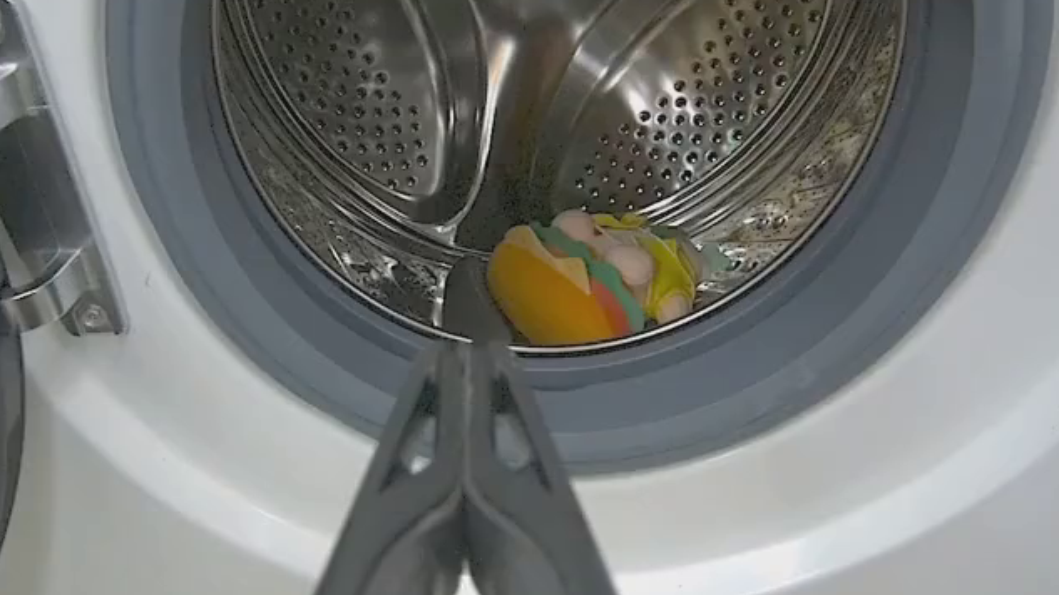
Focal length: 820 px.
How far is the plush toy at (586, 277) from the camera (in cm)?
63.0
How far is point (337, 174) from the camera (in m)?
0.727
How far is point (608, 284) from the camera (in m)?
0.577
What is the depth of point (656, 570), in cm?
41.8
